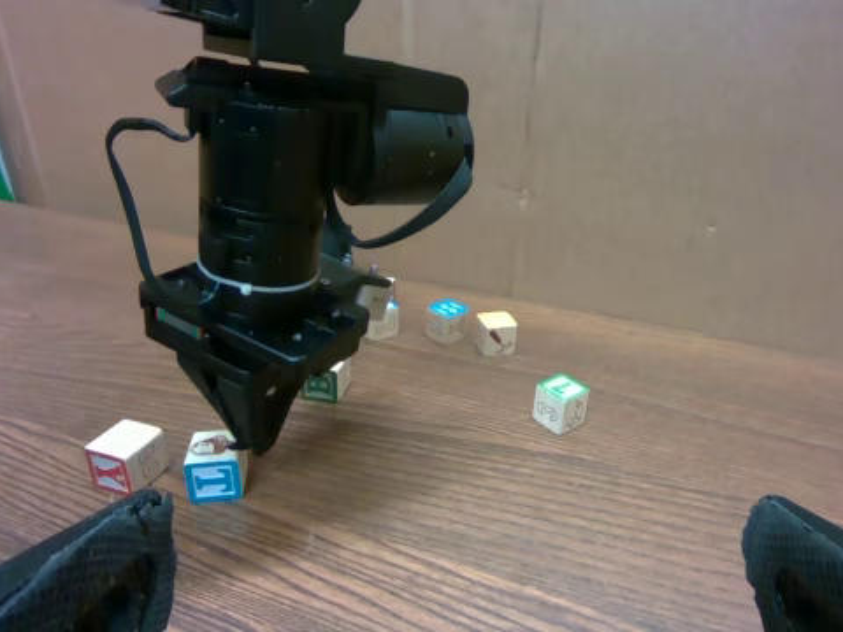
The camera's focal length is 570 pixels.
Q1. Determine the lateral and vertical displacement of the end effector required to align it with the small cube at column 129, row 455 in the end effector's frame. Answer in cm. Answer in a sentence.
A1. To center the small cube at column 129, row 455 on the tool axis, the gripper moves 20.2 cm to the left and 14.2 cm down.

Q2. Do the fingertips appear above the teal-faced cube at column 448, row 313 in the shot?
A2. No.

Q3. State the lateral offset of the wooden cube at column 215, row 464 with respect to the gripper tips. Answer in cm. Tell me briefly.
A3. Roughly 15.1 cm to the left.

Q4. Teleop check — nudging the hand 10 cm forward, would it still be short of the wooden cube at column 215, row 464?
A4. yes

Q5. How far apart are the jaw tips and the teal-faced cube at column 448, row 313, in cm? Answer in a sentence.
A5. It's 44.1 cm.

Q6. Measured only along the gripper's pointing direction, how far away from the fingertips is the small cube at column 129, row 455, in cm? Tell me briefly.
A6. 19.3 cm or so.

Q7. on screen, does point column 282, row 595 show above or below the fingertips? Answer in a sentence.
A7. In the picture, point column 282, row 595 is below the fingertips.

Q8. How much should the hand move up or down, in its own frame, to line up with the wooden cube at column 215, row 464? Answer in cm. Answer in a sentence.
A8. The TCP, moving up or down in the tool frame to center on the wooden cube at column 215, row 464, needs to go 14.6 cm down.

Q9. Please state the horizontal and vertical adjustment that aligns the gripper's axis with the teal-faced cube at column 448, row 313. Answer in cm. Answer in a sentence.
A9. It's 2.5 cm to the left and 15.0 cm down in the gripper's frame.

